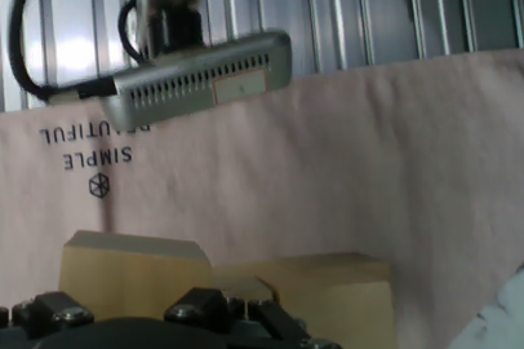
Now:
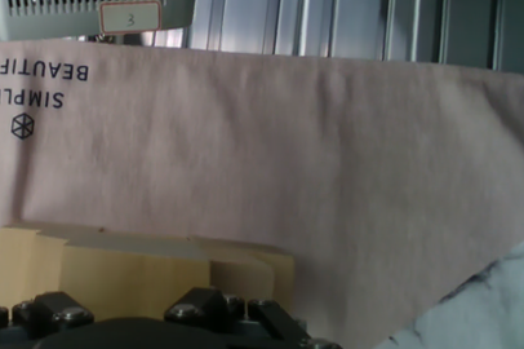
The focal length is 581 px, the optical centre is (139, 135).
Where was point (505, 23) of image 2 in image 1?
[522, 3]
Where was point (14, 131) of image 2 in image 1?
[93, 191]
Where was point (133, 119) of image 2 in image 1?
[201, 158]
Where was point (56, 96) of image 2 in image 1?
[124, 150]
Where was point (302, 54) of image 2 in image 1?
[345, 65]
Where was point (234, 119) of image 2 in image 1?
[294, 140]
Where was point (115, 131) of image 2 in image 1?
[186, 172]
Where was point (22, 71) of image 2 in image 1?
[90, 134]
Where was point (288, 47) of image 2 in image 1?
[330, 59]
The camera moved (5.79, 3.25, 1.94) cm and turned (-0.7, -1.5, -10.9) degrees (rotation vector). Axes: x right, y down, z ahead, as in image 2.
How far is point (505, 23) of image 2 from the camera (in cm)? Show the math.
Same point in image 1: (522, 3)
Lens distortion: small
With the camera's turn undone = (522, 3) rotated by (0.7, 1.5, 10.9) degrees = (564, 71)
Disparity in x = 564 − 505 = 59 px
Pixels from centre = 564 − 139 = 425 px
Depth = (focal length × move right − pixels from centre × move ahead) / disparity = (581 × 5.79 − 425 × 1.94) / 59 = (3363.99 − 824.5) / 59 = 2539.49 / 59 = 43.0 cm
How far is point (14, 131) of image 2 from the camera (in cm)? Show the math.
Same point in image 1: (93, 191)
Lens distortion: small
With the camera's turn undone = (93, 191) rotated by (0.7, 1.5, 10.9) degrees = (99, 176)
Disparity in x = 99 − 14 = 85 px
Pixels from centre = 99 − 139 = -40 px
Depth = (focal length × move right − pixels from centre × move ahead) / disparity = (581 × 5.79 − (-40) × 1.94) / 85 = (3363.99 − (-77.6)) / 85 = 3441.59 / 85 = 40.5 cm
